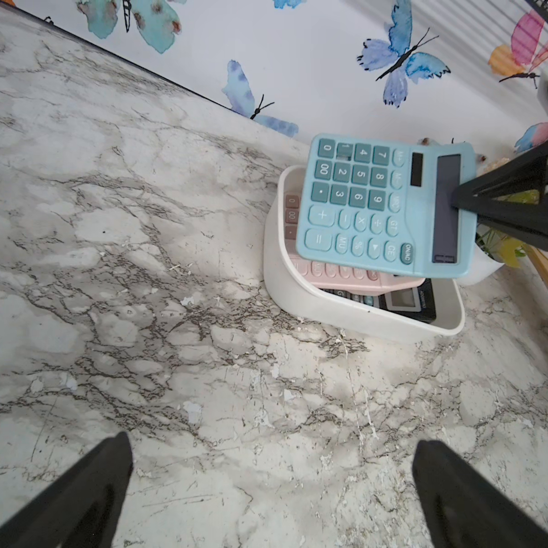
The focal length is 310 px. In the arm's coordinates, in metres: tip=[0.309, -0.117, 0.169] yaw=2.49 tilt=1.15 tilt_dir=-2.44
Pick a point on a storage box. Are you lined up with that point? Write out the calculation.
Storage box: pixel (350, 313)
Going straight down, the gripper lands at: (168, 487)
Error right in the image: about 0.136 m
Error up in the image: about 0.134 m
Image right, in the arm's axes = (cos(yaw), sin(yaw)) = (cos(2.49), sin(2.49)) = (-0.795, 0.606)
Image up, in the arm's axes = (-sin(yaw), cos(yaw)) = (-0.606, -0.795)
Move = error right * image right + error up * image up = 0.136 * (-0.795, 0.606) + 0.134 * (-0.606, -0.795) = (-0.189, -0.024) m
Target = tip + move = (0.309, -0.117) + (-0.189, -0.024) = (0.120, -0.141) m
Length of the move = sqrt((-0.189)^2 + (-0.024)^2) = 0.191 m
Lined up (within 0.02 m)? 0.191 >= 0.02, so no
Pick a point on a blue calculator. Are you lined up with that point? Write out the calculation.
Blue calculator: pixel (366, 204)
Going straight down, the gripper lands at: (168, 487)
Error right in the image: about 0.098 m
Error up in the image: about 0.179 m
Image right, in the arm's axes = (cos(yaw), sin(yaw)) = (cos(2.49), sin(2.49)) = (-0.795, 0.606)
Image up, in the arm's axes = (-sin(yaw), cos(yaw)) = (-0.606, -0.795)
Move = error right * image right + error up * image up = 0.098 * (-0.795, 0.606) + 0.179 * (-0.606, -0.795) = (-0.186, -0.083) m
Target = tip + move = (0.309, -0.117) + (-0.186, -0.083) = (0.123, -0.200) m
Length of the move = sqrt((-0.186)^2 + (-0.083)^2) = 0.204 m
Lined up (within 0.02 m)? 0.204 >= 0.02, so no
